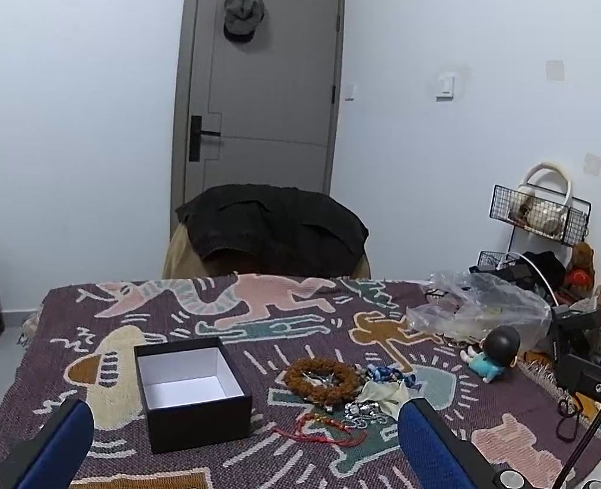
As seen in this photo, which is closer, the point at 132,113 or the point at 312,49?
the point at 132,113

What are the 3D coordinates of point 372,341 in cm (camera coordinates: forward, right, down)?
(57.7, 12.2, 15.5)

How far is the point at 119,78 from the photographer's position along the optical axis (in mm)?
1499

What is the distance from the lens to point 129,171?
1654 mm

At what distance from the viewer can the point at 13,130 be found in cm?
132.4

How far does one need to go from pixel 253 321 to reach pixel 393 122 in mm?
1288

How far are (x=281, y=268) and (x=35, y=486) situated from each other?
853 mm

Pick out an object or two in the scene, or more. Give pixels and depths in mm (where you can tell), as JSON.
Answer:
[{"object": "dark jacket", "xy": [270, 232], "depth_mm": 913}, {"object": "red cord bracelet", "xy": [320, 428]}, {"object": "brown bead bracelet", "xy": [322, 378]}]

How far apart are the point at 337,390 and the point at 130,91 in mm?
1704

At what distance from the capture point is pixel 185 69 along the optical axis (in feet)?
5.286

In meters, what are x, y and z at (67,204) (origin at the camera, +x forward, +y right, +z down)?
(1.558, -1.146, -0.235)

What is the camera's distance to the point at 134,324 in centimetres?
52.1

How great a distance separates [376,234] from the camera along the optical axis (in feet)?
5.617

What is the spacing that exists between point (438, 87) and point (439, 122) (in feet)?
0.473

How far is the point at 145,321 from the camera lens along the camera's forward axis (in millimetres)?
536

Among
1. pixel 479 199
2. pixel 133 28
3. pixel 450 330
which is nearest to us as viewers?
pixel 450 330

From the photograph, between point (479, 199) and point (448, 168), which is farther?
point (448, 168)

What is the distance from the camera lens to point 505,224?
3.435ft
